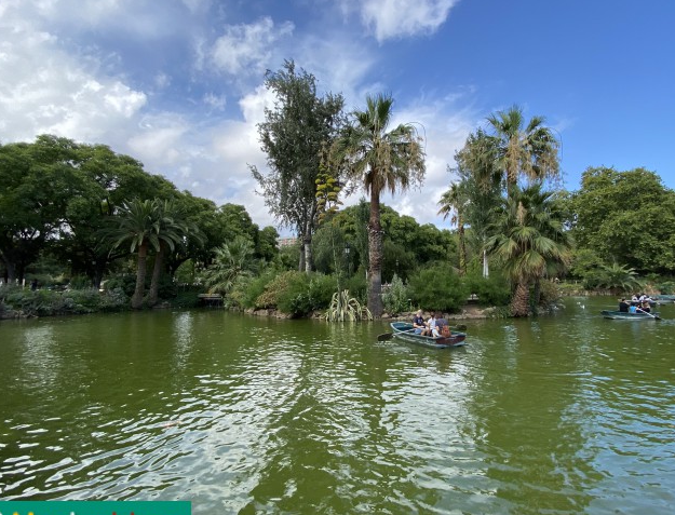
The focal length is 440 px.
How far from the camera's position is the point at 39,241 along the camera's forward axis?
3677 cm

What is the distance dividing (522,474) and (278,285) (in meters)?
24.2

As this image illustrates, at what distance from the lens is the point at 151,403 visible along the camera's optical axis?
10.3 meters

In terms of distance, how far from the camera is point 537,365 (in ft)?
41.8

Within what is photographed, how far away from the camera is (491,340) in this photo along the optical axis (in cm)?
1756

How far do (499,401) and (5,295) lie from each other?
32.5m

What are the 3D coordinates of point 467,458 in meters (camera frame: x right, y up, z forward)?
(1.98, -3.04, 6.70)

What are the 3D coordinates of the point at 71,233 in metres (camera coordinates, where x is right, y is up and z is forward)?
(-22.18, 2.10, 38.31)

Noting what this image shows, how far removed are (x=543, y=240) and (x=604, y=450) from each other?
17695 mm

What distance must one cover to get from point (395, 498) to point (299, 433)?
284cm

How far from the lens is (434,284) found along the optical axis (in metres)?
24.8

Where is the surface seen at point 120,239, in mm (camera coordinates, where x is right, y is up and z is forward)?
(-16795, 1522, 35299)

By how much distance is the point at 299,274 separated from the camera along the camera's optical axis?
93.1 ft

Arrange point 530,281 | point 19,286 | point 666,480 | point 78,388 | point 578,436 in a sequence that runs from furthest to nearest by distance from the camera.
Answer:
point 19,286 > point 530,281 > point 78,388 > point 578,436 > point 666,480

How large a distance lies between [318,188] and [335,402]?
70.2ft

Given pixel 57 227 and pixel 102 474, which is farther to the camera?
pixel 57 227

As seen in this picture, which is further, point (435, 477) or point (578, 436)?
point (578, 436)

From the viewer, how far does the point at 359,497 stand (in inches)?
226

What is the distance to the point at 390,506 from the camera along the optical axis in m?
5.44

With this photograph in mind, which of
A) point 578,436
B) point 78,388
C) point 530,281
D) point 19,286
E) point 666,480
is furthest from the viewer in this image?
point 19,286

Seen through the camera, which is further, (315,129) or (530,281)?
(315,129)

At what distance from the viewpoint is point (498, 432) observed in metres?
7.69

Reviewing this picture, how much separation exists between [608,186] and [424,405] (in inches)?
2079
